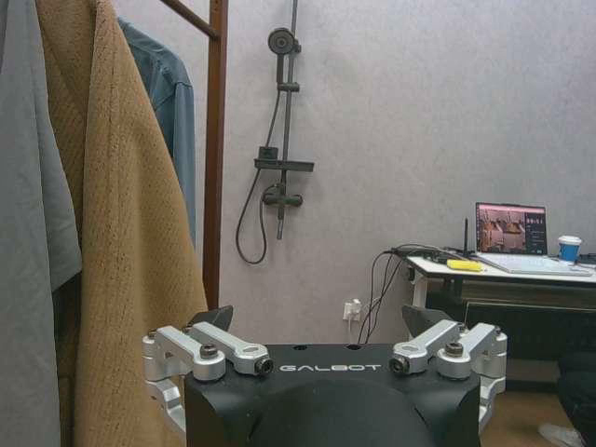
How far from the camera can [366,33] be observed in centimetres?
172.7

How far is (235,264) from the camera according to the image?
6.064 ft

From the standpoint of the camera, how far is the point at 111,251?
34.6cm

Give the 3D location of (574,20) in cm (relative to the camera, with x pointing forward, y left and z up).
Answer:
(173.0, -130.3, 98.8)

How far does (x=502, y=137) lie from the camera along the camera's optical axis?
70.52 inches

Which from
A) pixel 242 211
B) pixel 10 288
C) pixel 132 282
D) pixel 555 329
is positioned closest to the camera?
pixel 10 288

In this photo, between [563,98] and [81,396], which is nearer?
[81,396]

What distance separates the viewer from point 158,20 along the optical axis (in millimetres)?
1712

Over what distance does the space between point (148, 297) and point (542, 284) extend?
4.716 feet

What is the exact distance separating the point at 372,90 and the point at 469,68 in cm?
48.3

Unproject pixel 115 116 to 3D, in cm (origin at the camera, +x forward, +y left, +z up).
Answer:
(35.4, 18.0, 10.9)

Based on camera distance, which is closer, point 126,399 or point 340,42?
point 126,399

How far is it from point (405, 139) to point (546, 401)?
1.537 meters

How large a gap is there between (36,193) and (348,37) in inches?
68.56

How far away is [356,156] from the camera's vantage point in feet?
5.891

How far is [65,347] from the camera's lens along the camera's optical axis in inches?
13.79

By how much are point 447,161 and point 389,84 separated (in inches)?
18.55

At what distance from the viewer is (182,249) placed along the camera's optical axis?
16.06 inches

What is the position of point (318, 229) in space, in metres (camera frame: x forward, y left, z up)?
(1.835, -0.091, -0.004)

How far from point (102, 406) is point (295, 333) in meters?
1.622

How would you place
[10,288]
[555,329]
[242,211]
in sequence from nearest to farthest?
[10,288] → [555,329] → [242,211]

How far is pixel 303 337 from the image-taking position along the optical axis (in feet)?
6.221
